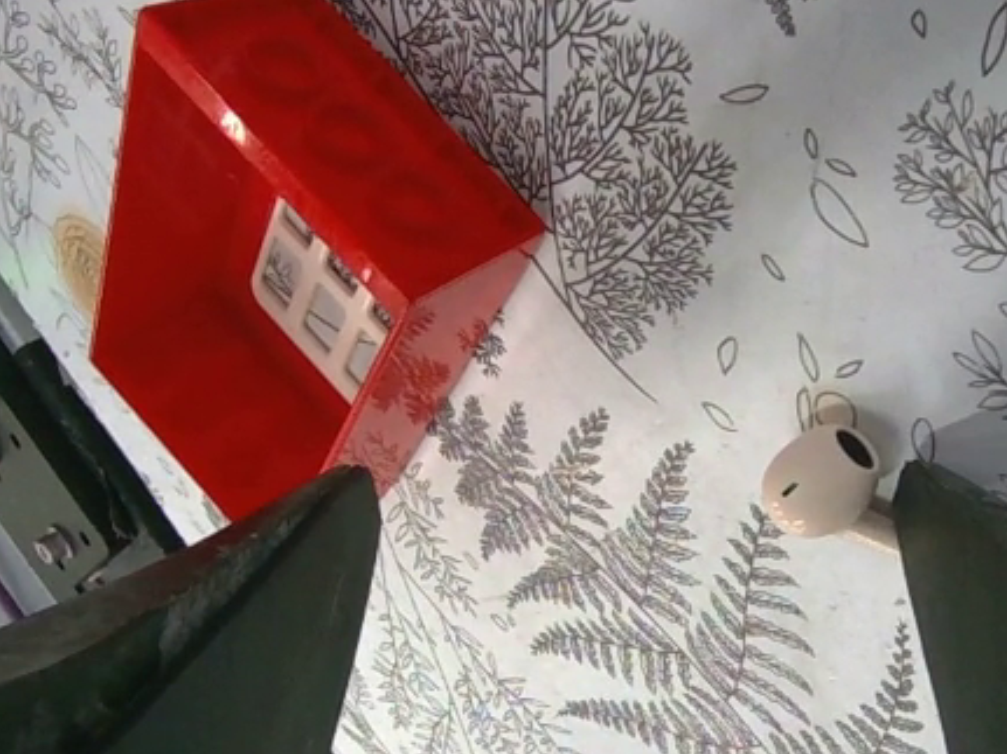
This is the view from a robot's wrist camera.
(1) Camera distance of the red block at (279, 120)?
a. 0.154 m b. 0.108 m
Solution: a
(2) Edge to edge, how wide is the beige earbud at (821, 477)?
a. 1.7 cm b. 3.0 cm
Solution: a
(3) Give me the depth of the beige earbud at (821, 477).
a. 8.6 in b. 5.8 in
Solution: b
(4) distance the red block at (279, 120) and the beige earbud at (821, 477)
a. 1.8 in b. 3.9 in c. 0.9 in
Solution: b
